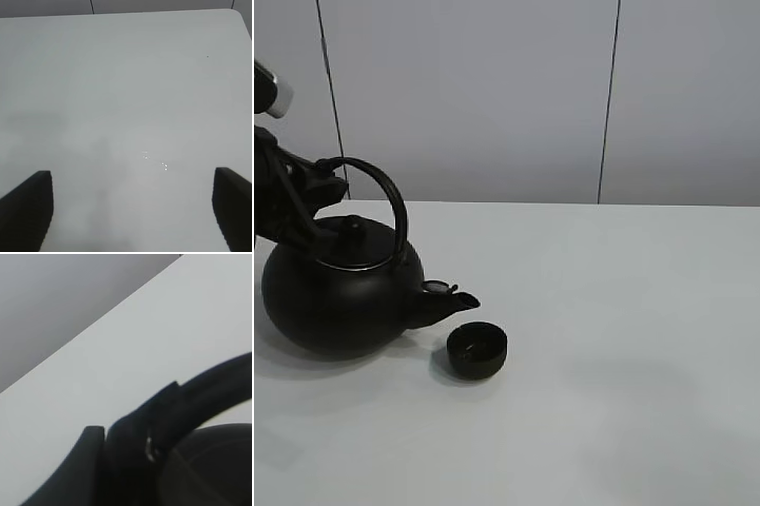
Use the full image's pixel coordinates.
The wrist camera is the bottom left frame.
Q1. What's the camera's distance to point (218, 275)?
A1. Close to 0.452 m.

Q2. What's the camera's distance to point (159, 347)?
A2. Close to 0.411 m.

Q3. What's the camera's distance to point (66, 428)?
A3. Close to 0.385 m.

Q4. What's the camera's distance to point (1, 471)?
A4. Close to 0.378 m.

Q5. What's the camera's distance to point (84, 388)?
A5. Close to 0.410 m.

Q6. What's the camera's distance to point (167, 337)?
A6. Close to 0.417 m.

